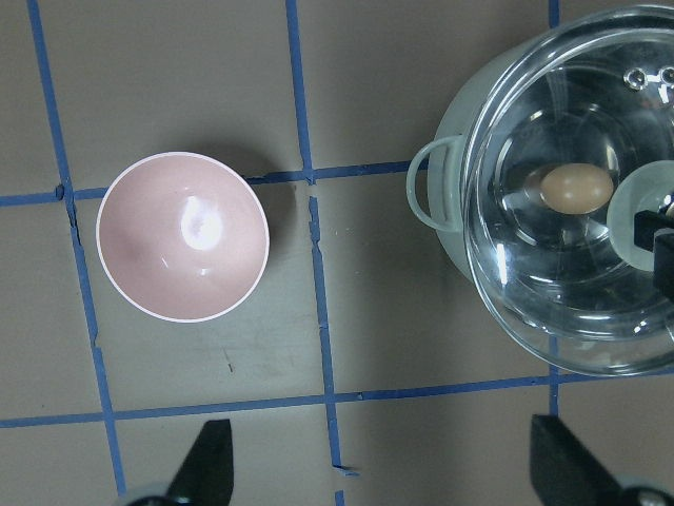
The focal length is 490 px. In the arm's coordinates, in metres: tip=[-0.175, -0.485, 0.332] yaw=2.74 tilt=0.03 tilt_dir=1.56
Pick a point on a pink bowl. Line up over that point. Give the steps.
Pink bowl: at (181, 236)
Where the gripper would land: (350, 265)
Error right in the image ≈ -0.167 m
Error up in the image ≈ 0.035 m
Image right, in the arm's axes = (cos(yaw), sin(yaw)) = (cos(2.74), sin(2.74)) = (-0.920, 0.391)
Image up, in the arm's axes = (-sin(yaw), cos(yaw)) = (-0.391, -0.920)
Move = error right * image right + error up * image up = -0.167 * (-0.920, 0.391) + 0.035 * (-0.391, -0.920) = (0.140, -0.097) m
Goal = tip + move = (-0.175, -0.485) + (0.140, -0.097) = (-0.035, -0.582) m
Distance to move = sqrt(0.140^2 + (-0.097)^2) = 0.170 m
Lined up before the move (within 0.02 m)? 0.170 >= 0.02, so no
